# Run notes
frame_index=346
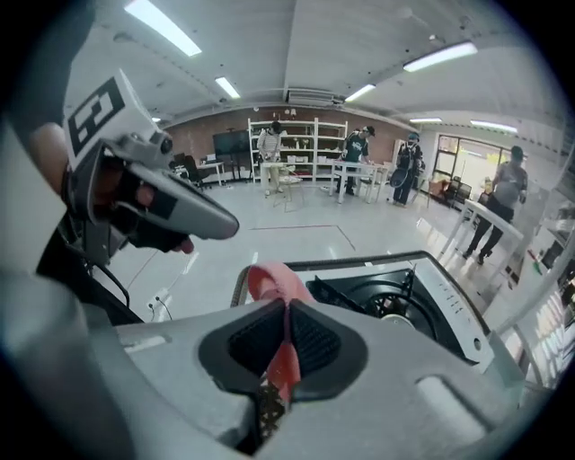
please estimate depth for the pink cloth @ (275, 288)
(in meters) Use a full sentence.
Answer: The depth of the pink cloth @ (275, 288) is 0.11 m.
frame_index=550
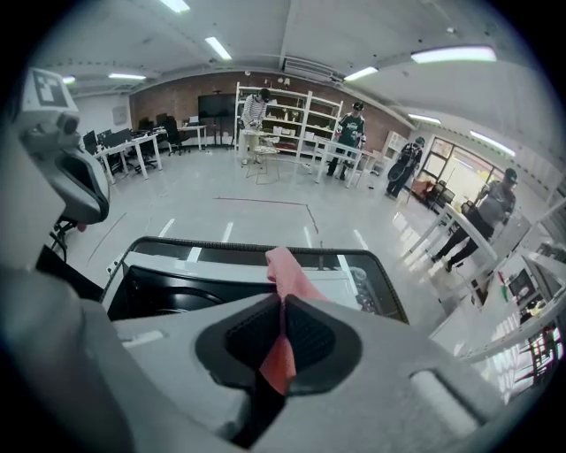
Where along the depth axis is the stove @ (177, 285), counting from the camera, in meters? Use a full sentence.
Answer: Along the camera's viewing axis, the stove @ (177, 285) is 0.12 m out.
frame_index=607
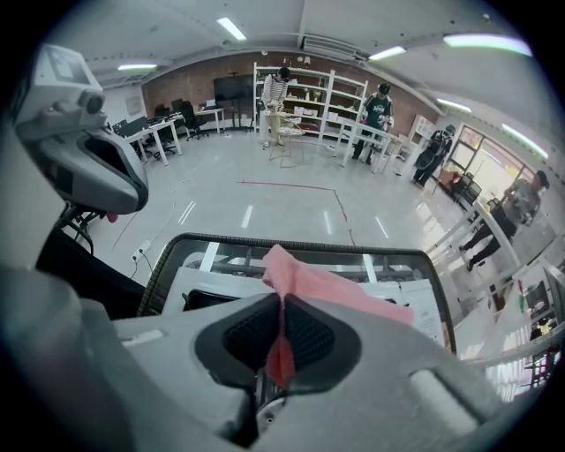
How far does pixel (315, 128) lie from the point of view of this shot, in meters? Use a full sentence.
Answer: The distance from the camera to pixel (315, 128) is 3.39 m.
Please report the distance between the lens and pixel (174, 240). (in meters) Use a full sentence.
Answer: The depth of pixel (174, 240) is 0.22 m.
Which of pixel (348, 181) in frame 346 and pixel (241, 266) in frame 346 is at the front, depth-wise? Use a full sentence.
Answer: Between pixel (348, 181) in frame 346 and pixel (241, 266) in frame 346, the one more in the foreground is pixel (241, 266) in frame 346.
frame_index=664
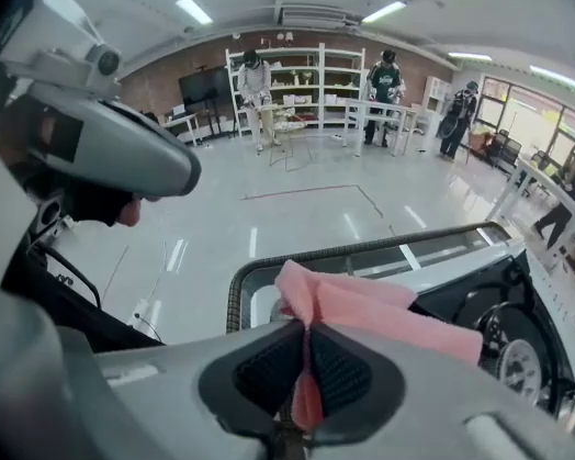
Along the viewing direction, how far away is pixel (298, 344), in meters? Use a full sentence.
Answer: Seen from the camera, pixel (298, 344) lies at a depth of 0.09 m.
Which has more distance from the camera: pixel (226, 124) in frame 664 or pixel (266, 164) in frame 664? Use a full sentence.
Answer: Given pixel (266, 164) in frame 664 and pixel (226, 124) in frame 664, the farther one from the lens is pixel (226, 124) in frame 664.
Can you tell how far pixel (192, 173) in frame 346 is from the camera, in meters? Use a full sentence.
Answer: From the lens, pixel (192, 173) in frame 346 is about 3.65 m away.
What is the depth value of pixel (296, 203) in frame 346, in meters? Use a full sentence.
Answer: Pixel (296, 203) in frame 346 sits 2.55 m from the camera.
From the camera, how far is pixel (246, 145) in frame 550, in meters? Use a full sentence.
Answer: Pixel (246, 145) in frame 550 lies at roughly 2.47 m from the camera.
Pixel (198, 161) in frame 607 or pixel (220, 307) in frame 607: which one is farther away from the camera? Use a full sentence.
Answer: From the camera's viewpoint, the farther of pixel (198, 161) in frame 607 and pixel (220, 307) in frame 607 is pixel (198, 161) in frame 607.
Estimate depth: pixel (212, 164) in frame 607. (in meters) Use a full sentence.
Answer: The camera is separated from pixel (212, 164) in frame 607 by 1.91 m.
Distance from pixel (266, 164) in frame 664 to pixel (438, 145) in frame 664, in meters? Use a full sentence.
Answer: Pixel (438, 145) in frame 664 and pixel (266, 164) in frame 664 are 4.13 m apart.
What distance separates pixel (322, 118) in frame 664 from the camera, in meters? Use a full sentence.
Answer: The depth at pixel (322, 118) in frame 664 is 3.56 m.
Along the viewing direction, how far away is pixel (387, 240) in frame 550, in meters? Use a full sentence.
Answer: The distance from the camera to pixel (387, 240) in frame 550 is 1.50 m.
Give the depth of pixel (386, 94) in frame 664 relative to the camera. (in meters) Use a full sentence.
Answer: Seen from the camera, pixel (386, 94) in frame 664 lies at a depth of 1.89 m.
